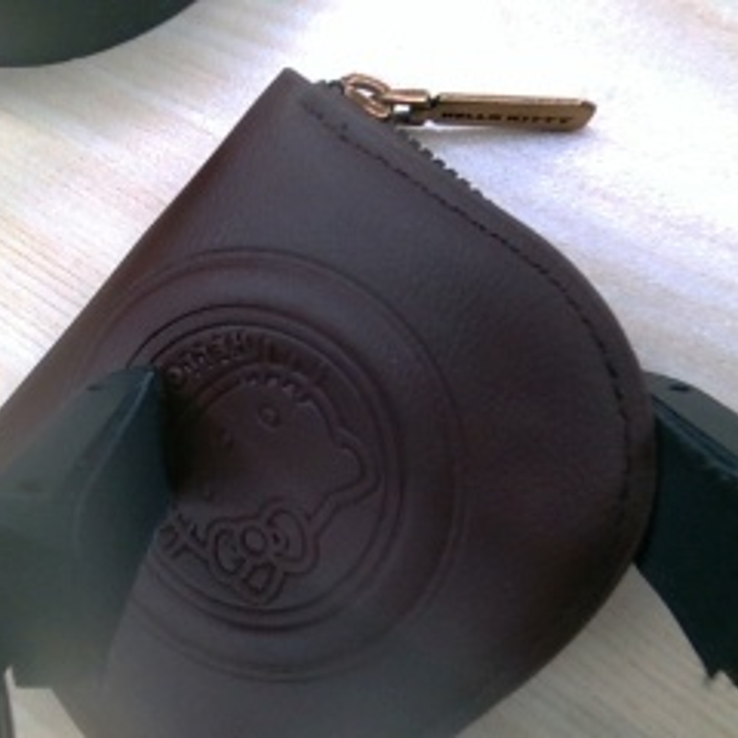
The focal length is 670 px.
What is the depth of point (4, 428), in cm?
10.1
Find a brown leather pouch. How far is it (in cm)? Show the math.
Location: (413, 453)
Edge pixels: (94, 301), (536, 669)
Apparent size = sqrt((536 - 94)^2 + (669 - 301)^2) = 575 px
Actual size: about 8.6 cm
Distance = focal length * actual size / apparent size = 670 * 8.6 / 575 = 10.0 cm
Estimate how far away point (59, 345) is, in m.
0.111
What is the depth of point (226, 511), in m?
0.102
